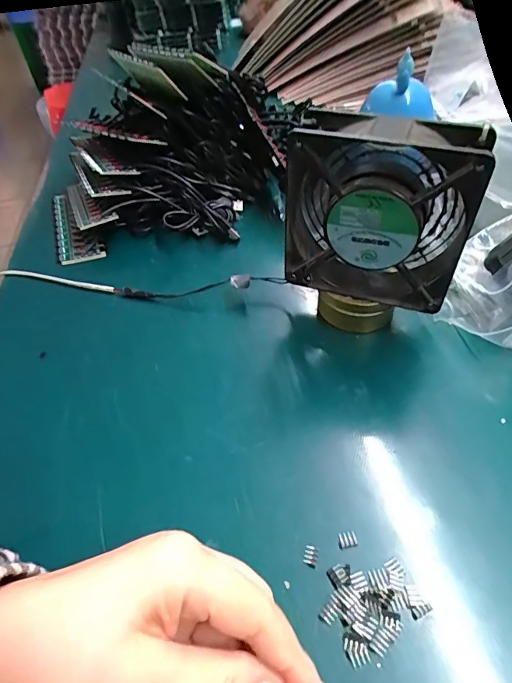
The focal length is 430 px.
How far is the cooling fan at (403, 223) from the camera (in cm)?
31.3
